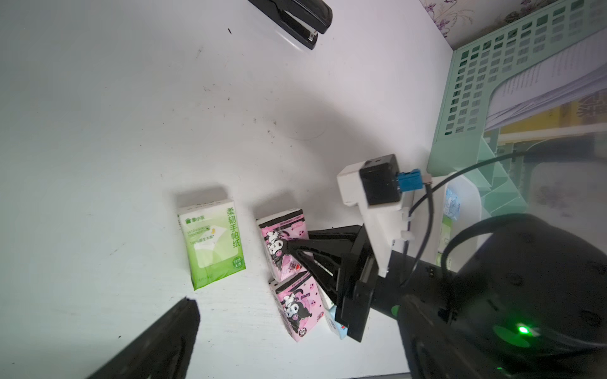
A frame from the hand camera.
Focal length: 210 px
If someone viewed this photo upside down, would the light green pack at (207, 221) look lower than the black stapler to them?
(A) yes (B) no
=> B
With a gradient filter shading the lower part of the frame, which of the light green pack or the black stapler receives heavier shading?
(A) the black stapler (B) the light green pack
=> B
